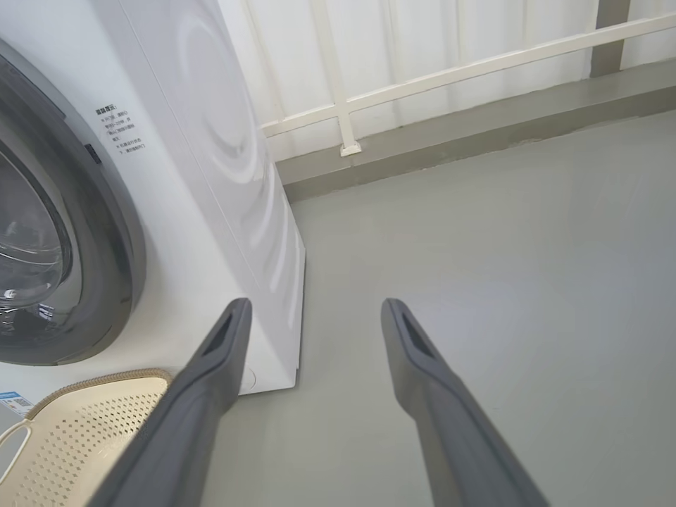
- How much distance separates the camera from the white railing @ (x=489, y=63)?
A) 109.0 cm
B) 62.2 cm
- A) 109.0 cm
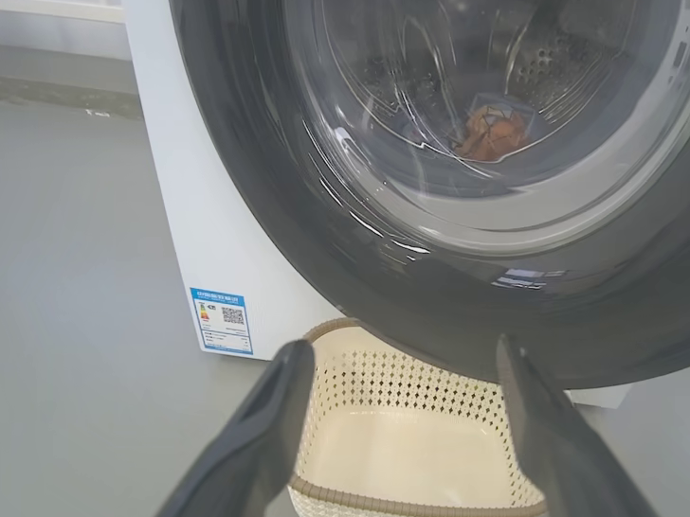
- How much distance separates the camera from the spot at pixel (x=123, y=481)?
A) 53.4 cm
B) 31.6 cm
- A) 53.4 cm
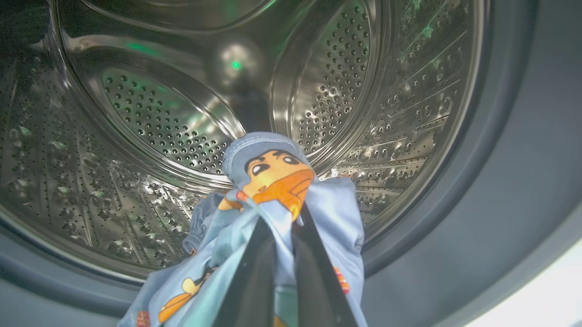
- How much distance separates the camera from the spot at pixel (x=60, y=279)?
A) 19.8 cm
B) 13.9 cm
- B) 13.9 cm
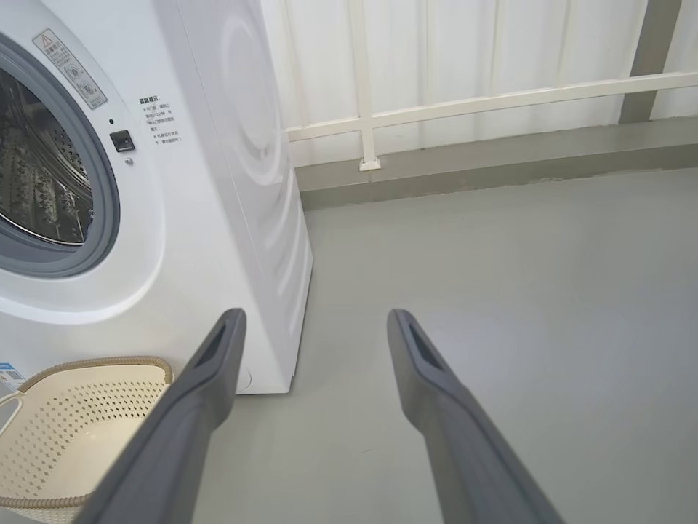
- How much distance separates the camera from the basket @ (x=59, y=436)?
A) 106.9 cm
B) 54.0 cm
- B) 54.0 cm
